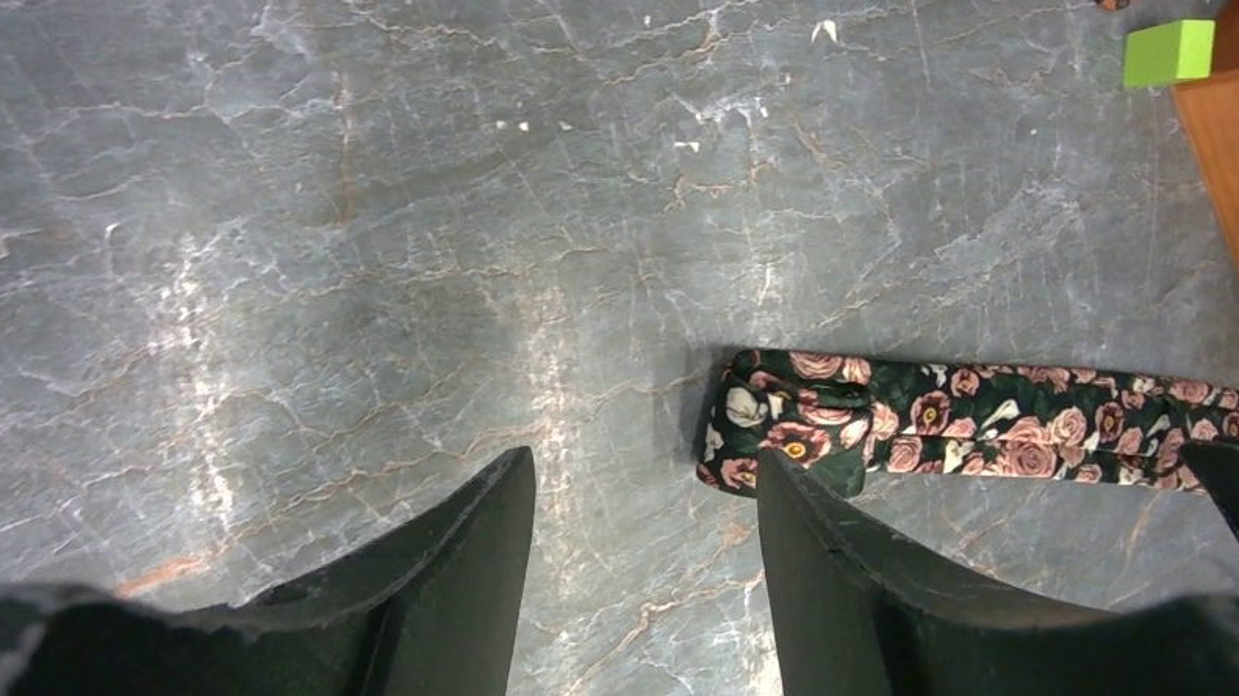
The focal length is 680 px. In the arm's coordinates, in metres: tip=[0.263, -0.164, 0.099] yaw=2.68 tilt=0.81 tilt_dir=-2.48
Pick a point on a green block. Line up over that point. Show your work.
Green block: at (1170, 50)
Where the gripper would land: (536, 390)
Offset right in the image: about 0.295 m
Offset up in the image: about 0.138 m
Image right, in the arm's axes = (cos(yaw), sin(yaw)) = (cos(2.68), sin(2.68)) = (-0.895, 0.445)
Image up, in the arm's axes = (-sin(yaw), cos(yaw)) = (-0.445, -0.895)
Move = offset right * image right + offset up * image up = 0.295 * (-0.895, 0.445) + 0.138 * (-0.445, -0.895) = (-0.325, 0.008) m
Target = tip + move = (0.263, -0.164) + (-0.325, 0.008) = (-0.062, -0.156) m
Length of the move = sqrt((-0.325)^2 + 0.008^2) = 0.325 m
Lined up to begin with (within 0.02 m)? 0.325 >= 0.02, so no
